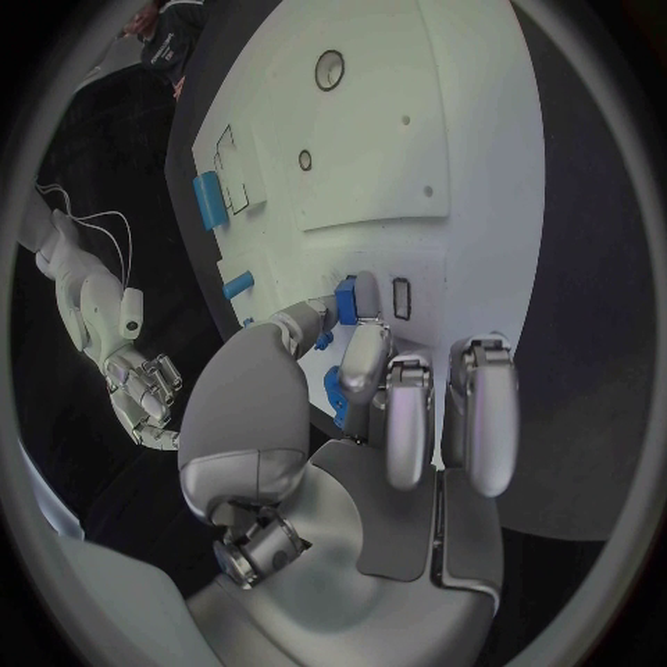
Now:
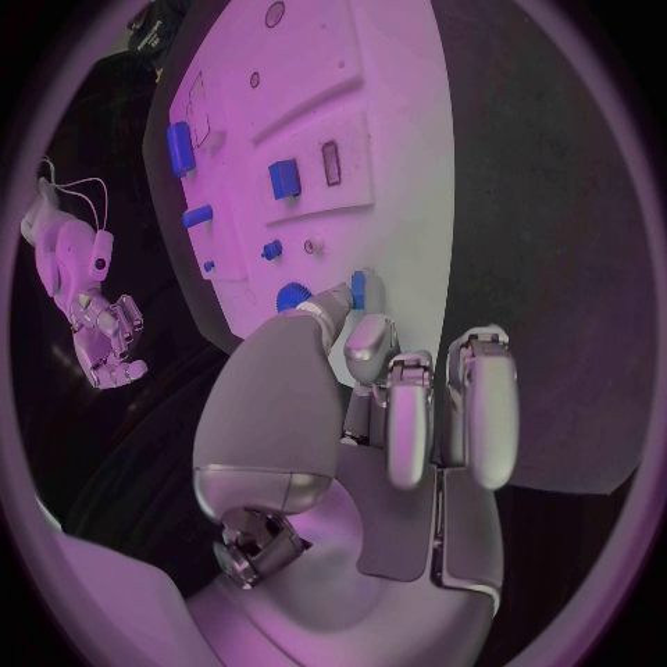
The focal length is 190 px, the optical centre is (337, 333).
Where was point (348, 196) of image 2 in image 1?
[414, 331]
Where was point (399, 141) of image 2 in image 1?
[474, 293]
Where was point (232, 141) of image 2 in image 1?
[275, 214]
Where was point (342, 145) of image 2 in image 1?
[415, 282]
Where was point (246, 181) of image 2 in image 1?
[294, 264]
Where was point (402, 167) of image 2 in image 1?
[471, 318]
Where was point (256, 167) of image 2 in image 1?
[307, 258]
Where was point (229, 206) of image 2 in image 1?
[273, 278]
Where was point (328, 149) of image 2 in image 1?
[399, 281]
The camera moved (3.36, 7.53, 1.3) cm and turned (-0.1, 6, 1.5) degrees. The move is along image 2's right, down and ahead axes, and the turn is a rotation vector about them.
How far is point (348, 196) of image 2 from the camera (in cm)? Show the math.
Match in image 1: (414, 331)
Lens distortion: too large to triangulate
Estimated depth ≈ 12.2 cm
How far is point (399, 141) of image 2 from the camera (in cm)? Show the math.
Match in image 1: (474, 293)
Lens distortion: too large to triangulate
Estimated depth ≈ 9.2 cm
